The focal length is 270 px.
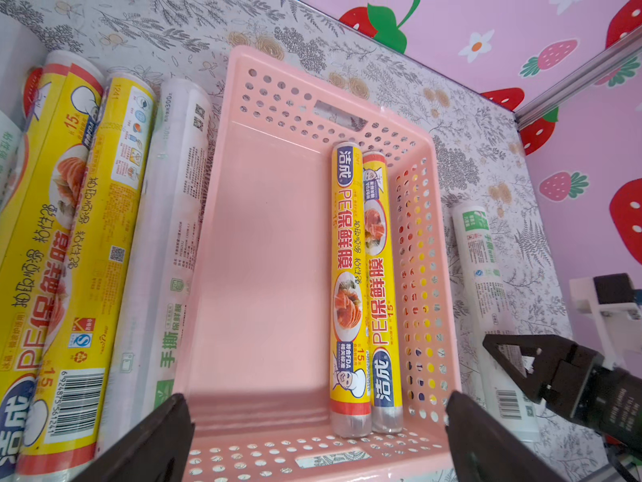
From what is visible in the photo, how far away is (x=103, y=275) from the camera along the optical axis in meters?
0.200

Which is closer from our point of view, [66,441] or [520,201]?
[66,441]

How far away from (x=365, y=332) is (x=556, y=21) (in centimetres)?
65.6

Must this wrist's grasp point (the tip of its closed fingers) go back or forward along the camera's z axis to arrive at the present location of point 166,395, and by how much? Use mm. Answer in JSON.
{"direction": "forward", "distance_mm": 96}

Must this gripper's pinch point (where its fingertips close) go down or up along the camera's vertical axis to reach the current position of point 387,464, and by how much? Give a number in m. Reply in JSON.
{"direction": "down", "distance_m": 0.111}

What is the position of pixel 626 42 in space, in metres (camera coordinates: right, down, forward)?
(0.600, -0.364, 0.537)

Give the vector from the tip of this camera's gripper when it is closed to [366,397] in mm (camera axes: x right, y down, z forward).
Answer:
(42, 87, 159)

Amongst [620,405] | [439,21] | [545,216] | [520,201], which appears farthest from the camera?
[545,216]

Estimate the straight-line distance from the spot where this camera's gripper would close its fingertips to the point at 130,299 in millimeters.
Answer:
180

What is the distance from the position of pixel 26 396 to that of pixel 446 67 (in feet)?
2.478

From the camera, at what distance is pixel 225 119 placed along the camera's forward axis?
0.227 metres

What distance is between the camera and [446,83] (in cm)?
55.5

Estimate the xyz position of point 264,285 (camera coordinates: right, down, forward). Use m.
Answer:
(-0.059, 0.044, 0.280)

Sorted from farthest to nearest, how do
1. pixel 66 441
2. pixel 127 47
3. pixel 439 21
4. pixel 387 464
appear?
pixel 439 21 > pixel 127 47 > pixel 387 464 > pixel 66 441

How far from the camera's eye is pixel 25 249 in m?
0.184

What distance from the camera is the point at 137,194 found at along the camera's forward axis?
0.762ft

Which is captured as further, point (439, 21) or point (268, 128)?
point (439, 21)

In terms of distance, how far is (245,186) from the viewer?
0.993ft

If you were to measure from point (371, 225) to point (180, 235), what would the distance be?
0.206 meters

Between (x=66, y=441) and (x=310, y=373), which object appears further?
(x=310, y=373)

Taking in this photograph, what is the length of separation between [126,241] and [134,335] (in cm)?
7.2

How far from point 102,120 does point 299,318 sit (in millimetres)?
242

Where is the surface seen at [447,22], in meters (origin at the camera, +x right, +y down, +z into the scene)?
(0.232, -0.374, 0.503)

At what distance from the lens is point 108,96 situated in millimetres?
238

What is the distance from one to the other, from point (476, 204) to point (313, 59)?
1.076 feet

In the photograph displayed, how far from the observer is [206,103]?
0.270 metres

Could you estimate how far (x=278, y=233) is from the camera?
30.3 cm
